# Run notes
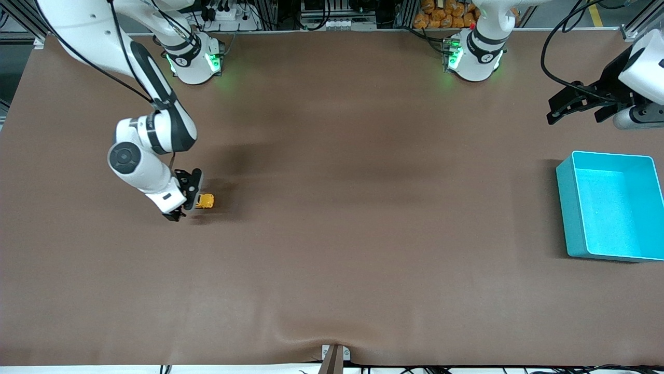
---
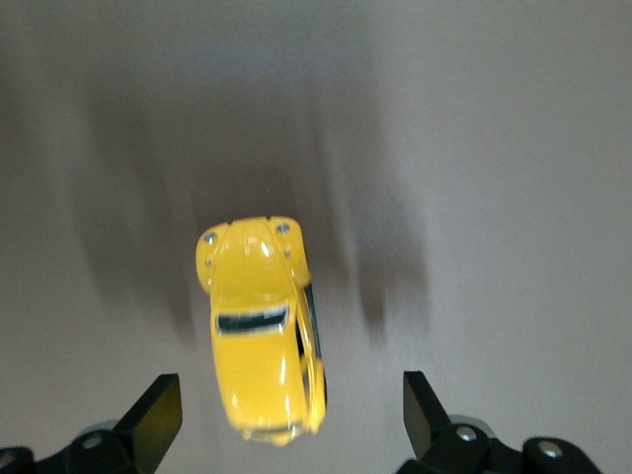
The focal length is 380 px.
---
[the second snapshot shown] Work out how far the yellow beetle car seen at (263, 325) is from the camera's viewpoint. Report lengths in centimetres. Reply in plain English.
I'd estimate 14.4 cm.
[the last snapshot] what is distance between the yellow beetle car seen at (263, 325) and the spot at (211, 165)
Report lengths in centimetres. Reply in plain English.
Around 7.7 cm.
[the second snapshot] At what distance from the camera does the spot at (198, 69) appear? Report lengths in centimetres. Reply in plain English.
That's 16.6 cm.
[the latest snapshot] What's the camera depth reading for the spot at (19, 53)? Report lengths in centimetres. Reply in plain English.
The camera is 16.6 cm from the spot at (19, 53).
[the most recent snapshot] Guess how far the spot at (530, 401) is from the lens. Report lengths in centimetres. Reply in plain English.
Around 18.9 cm.
